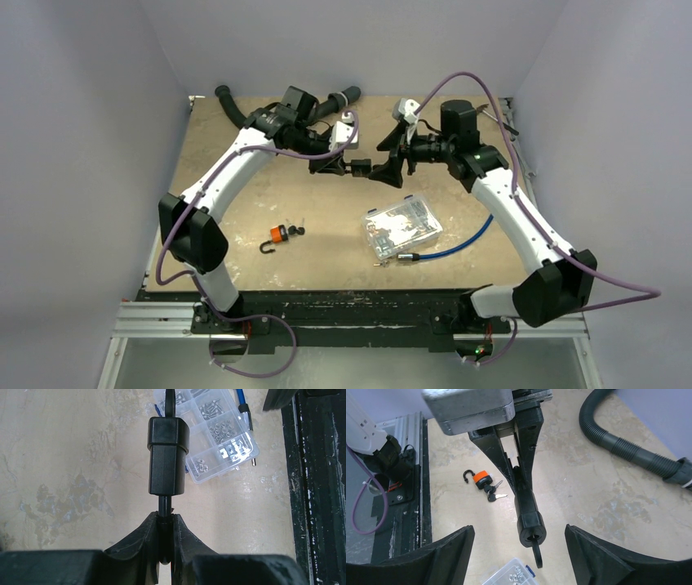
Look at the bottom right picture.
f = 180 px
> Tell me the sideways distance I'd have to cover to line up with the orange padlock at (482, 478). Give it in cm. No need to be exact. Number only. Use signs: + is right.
-10
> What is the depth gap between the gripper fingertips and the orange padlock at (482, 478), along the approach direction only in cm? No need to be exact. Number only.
30
